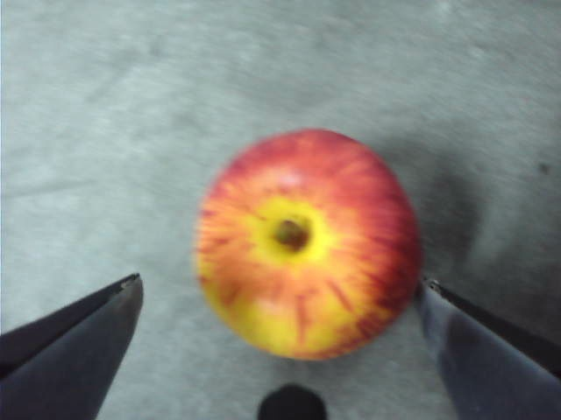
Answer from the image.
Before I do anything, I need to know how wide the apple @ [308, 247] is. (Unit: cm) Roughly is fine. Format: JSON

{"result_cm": 6}

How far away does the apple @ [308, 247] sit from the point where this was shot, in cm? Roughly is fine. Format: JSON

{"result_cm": 10}

